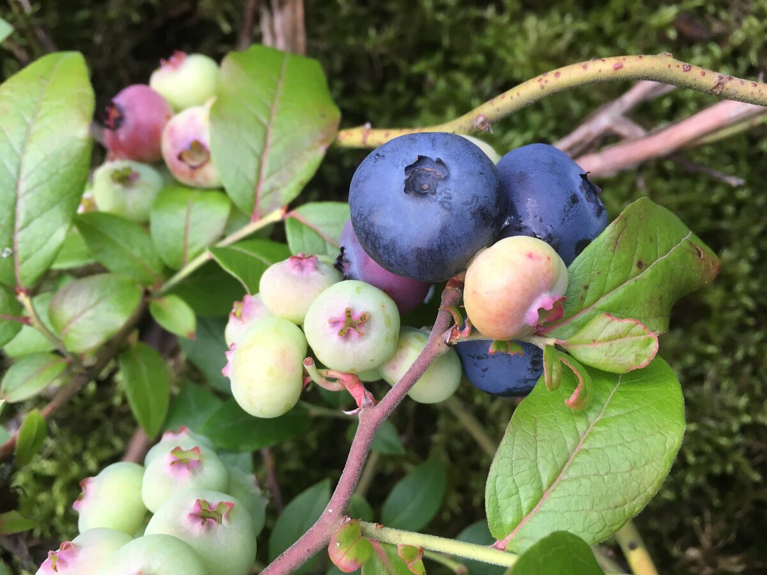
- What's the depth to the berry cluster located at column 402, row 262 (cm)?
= 8.8
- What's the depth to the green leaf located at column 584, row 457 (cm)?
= 8.9
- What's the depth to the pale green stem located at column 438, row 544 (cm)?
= 8.8
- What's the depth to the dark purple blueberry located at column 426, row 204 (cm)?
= 8.5
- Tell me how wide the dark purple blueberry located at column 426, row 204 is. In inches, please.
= 0.6
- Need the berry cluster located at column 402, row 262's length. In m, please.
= 0.044
